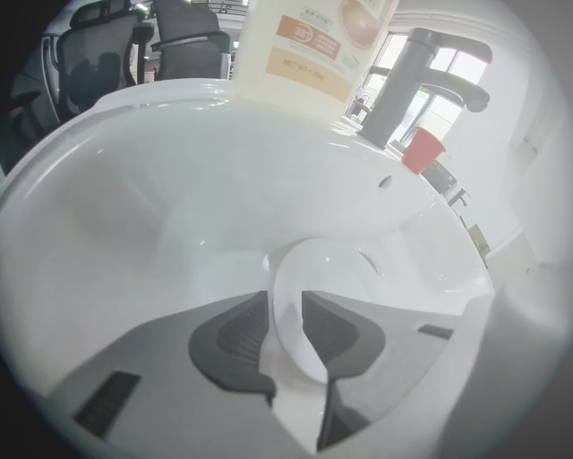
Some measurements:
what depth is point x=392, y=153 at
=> Somewhere near 19.6 cm.
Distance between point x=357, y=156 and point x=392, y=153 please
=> About 17.1 cm.
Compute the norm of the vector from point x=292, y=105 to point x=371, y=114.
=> Best guess: 13.3 cm.
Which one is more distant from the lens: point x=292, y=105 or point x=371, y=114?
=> Point x=371, y=114.
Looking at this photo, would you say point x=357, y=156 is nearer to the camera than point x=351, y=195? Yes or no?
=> Yes
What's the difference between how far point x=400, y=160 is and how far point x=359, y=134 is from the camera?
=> 5.8 cm behind.
